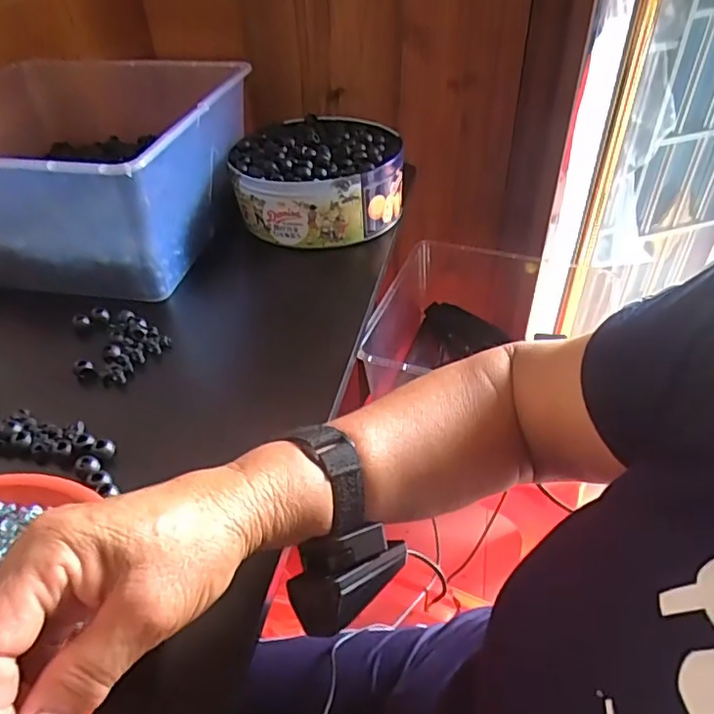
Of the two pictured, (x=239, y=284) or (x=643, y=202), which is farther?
(x=643, y=202)

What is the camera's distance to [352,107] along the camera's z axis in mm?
853

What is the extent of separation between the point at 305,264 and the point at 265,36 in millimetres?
324

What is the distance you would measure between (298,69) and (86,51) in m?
0.35

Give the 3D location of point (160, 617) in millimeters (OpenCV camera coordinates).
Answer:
(-74, 98, 215)

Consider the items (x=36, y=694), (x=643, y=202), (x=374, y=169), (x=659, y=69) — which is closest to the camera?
(x=36, y=694)

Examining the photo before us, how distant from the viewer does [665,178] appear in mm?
849

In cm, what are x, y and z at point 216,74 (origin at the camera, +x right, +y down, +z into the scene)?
(-15.9, -32.0, 65.0)

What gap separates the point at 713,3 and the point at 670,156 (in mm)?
197

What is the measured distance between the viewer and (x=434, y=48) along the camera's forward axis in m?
0.76

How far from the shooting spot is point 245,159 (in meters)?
0.62

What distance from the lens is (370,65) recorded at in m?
0.82

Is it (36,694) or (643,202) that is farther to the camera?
(643,202)

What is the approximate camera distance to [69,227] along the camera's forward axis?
1.625 ft

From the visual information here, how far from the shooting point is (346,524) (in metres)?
0.29

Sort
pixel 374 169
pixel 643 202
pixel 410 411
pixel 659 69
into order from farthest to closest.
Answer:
pixel 643 202 > pixel 659 69 > pixel 374 169 > pixel 410 411

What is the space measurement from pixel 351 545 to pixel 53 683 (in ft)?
0.45

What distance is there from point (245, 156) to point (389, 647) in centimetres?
50.7

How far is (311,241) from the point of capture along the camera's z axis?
0.61m

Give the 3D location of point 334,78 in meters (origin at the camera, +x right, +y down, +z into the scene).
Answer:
(-0.034, -0.411, 0.847)

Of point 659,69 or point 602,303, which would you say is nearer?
point 659,69

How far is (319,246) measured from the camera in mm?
616

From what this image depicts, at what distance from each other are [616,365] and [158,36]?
97.6 cm
